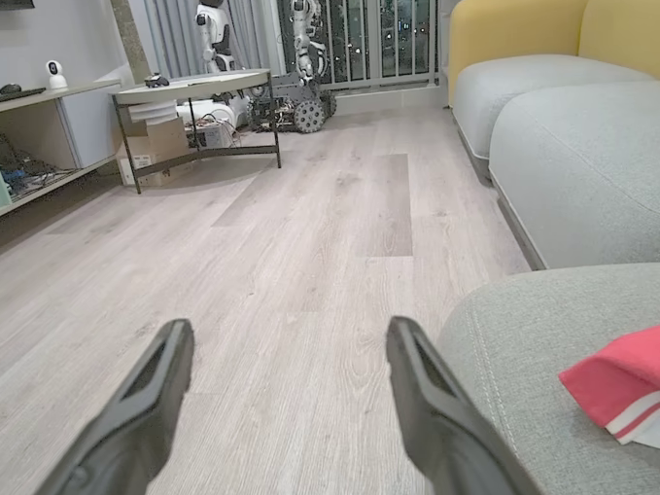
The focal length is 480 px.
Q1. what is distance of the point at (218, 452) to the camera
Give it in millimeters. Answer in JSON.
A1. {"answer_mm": 787}

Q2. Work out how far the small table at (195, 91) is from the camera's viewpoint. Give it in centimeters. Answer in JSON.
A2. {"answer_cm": 214.5}

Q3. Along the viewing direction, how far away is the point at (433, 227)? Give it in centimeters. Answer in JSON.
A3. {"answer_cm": 157.2}

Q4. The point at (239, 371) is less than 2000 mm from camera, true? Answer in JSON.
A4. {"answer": true}

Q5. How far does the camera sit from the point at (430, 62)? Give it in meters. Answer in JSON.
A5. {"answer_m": 3.701}

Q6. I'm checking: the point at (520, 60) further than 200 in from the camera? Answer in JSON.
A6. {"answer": false}

